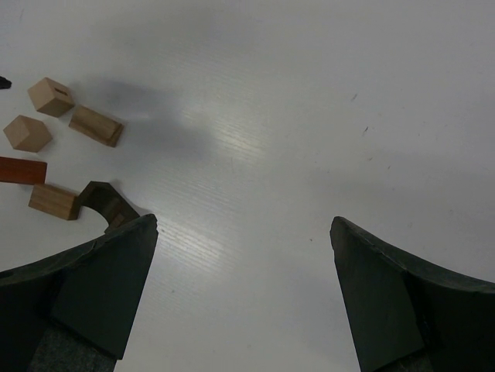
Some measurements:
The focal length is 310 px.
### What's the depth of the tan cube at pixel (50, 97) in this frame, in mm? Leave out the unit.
343

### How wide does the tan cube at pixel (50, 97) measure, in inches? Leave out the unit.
1.8

